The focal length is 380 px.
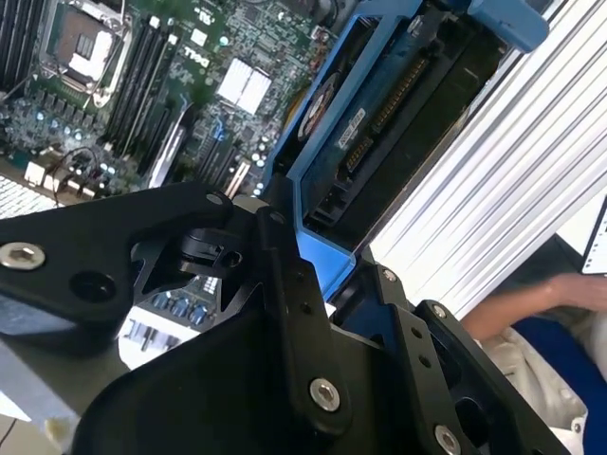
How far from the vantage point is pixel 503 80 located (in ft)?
1.350

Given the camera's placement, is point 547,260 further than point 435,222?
Yes

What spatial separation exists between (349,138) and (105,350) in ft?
0.306

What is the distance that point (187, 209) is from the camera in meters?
0.094

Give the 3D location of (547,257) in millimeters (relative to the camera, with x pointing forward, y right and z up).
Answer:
(678, 446, -56)

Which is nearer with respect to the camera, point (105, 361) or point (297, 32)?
point (105, 361)

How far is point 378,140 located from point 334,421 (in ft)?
0.279

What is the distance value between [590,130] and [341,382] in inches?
20.25

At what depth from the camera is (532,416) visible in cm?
8.8

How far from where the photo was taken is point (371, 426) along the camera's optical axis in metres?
0.070

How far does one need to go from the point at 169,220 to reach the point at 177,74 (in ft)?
1.151

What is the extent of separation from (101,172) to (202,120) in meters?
0.138

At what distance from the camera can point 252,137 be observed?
0.420 meters

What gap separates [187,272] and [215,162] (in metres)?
0.351

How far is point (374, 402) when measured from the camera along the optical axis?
0.076 meters

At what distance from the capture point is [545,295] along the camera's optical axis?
27.54 inches

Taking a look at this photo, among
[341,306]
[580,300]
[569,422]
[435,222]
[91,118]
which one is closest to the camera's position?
[341,306]

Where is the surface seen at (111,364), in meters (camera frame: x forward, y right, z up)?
(0.066, -0.034, -0.024)

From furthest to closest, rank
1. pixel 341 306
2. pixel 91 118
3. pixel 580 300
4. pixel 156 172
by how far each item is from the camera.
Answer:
1. pixel 580 300
2. pixel 91 118
3. pixel 156 172
4. pixel 341 306

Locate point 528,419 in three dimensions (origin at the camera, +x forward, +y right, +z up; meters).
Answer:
(0.086, 0.052, -0.045)

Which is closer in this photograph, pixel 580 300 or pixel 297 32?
pixel 297 32

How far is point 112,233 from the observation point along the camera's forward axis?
78mm

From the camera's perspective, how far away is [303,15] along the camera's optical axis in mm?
361
